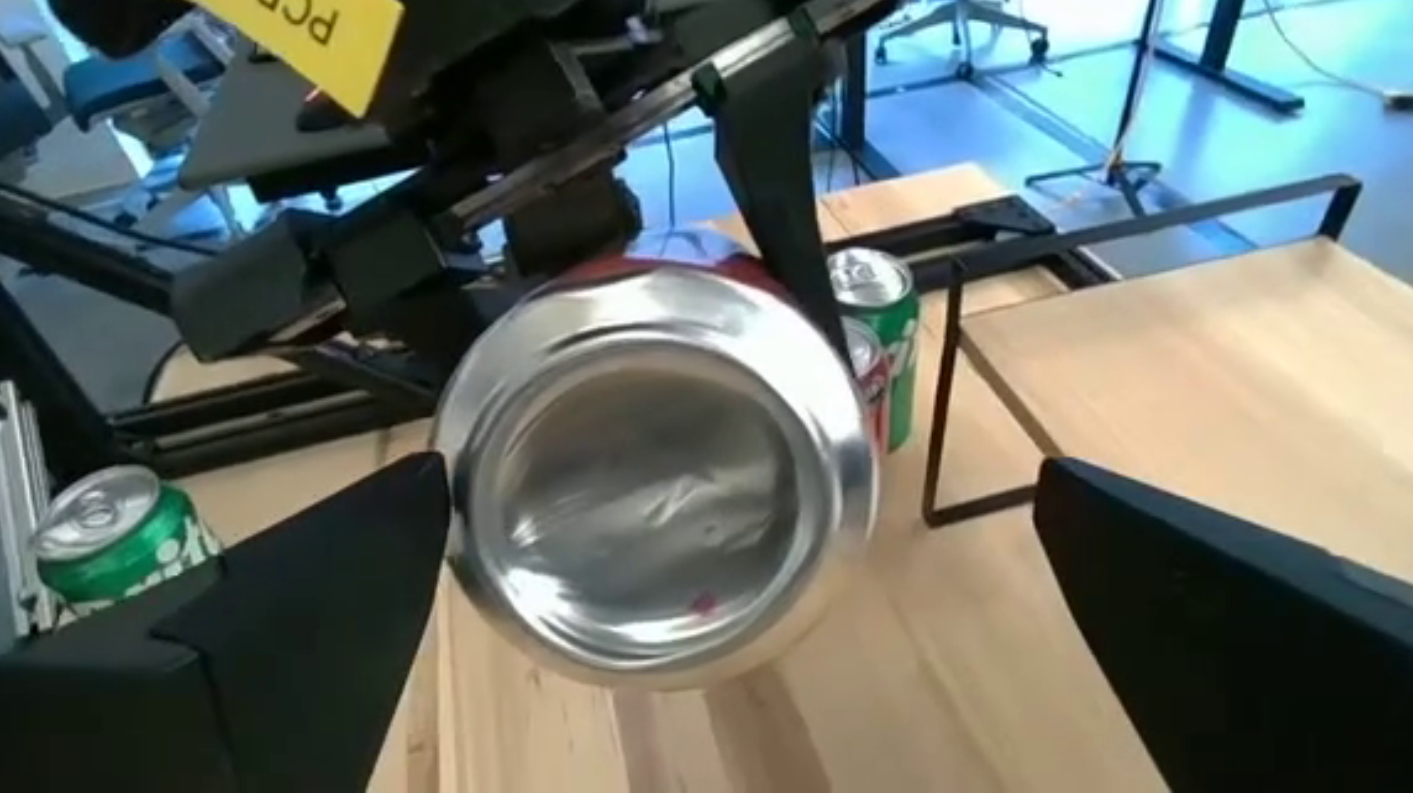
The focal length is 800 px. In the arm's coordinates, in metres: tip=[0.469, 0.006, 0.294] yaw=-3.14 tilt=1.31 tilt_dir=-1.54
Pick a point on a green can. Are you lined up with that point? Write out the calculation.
Green can: pixel (873, 277)
Going straight down, the gripper lands at: (766, 501)
Offset right in the picture: about 0.072 m
Offset up in the picture: about 0.306 m
Picture right, in the arm's axes = (cos(yaw), sin(yaw)) = (cos(-3.14), sin(-3.14)) = (-1.000, -0.002)
Picture up, in the arm's axes = (-sin(yaw), cos(yaw)) = (0.002, -1.000)
Move = offset right * picture right + offset up * picture up = 0.072 * (-1.000, -0.002) + 0.306 * (0.002, -1.000) = (-0.071, -0.306) m
New position = tip + move = (0.469, 0.006) + (-0.071, -0.306) = (0.398, -0.300) m
Length of the move = sqrt((-0.071)^2 + (-0.306)^2) = 0.314 m
Lined up (within 0.02 m)? 0.314 >= 0.02, so no
